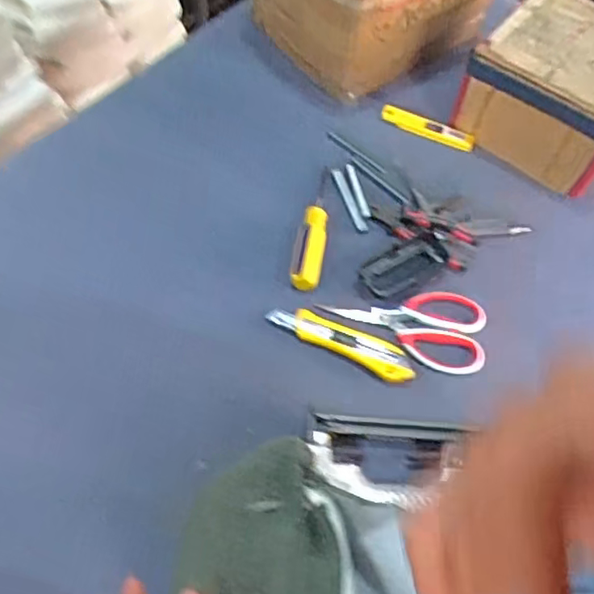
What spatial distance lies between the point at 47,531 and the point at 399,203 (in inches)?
21.54

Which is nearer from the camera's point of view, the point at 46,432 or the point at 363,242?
the point at 46,432

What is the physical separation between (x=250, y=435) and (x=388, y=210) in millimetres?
337

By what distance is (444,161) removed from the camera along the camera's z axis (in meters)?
0.817

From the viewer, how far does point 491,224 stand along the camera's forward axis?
0.739 meters

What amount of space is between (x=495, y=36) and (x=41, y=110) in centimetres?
110.3

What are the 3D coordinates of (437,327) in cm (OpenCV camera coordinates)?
(16.2, 3.5, 66.7)

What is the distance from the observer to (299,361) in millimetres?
641

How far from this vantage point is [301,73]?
3.011 ft

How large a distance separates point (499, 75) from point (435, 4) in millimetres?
152

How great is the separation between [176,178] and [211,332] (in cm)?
33.1

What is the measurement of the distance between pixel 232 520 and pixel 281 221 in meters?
0.405

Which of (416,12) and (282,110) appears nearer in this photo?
(416,12)

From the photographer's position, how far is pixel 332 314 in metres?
0.665

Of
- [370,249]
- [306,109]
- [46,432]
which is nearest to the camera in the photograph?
[46,432]

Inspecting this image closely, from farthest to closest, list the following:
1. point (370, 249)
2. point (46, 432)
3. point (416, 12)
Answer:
point (416, 12) → point (370, 249) → point (46, 432)

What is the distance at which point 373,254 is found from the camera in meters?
0.700

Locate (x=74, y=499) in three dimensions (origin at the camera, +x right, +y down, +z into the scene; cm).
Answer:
(-21.9, 20.0, 56.9)

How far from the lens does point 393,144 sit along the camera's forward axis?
2.705ft

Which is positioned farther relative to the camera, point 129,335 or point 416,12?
point 416,12

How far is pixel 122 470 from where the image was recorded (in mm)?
595

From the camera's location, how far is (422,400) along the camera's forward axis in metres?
0.650

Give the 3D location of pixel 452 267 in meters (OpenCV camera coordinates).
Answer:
(0.191, -0.036, 0.710)
